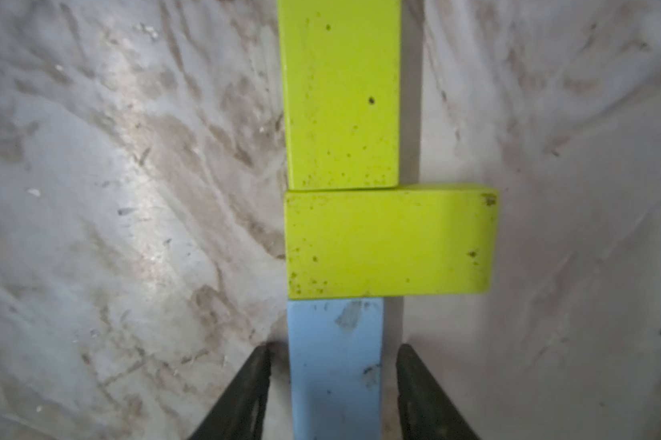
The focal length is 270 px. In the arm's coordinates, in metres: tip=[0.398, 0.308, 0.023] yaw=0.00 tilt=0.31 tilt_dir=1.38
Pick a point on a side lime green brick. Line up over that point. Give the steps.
Side lime green brick: at (338, 8)
Where the gripper would land: (335, 360)
Offset right in the image ~ -0.001 m
Offset up in the image ~ 0.098 m
Image right, in the arm's axes = (cos(yaw), sin(yaw)) = (cos(0.00), sin(0.00)) = (1.000, 0.000)
Image up, in the arm's axes = (-sin(yaw), cos(yaw)) = (0.000, 1.000)
Move = offset right * image right + offset up * image up = -0.001 * (1.000, 0.000) + 0.098 * (0.000, 1.000) = (-0.001, 0.098) m
Goal = tip + move = (0.398, 0.308) + (-0.001, 0.098) = (0.397, 0.406) m
Length of the move = sqrt((-0.001)**2 + 0.098**2) = 0.098 m
Already lined up (within 0.02 m)? 0.098 >= 0.02, so no
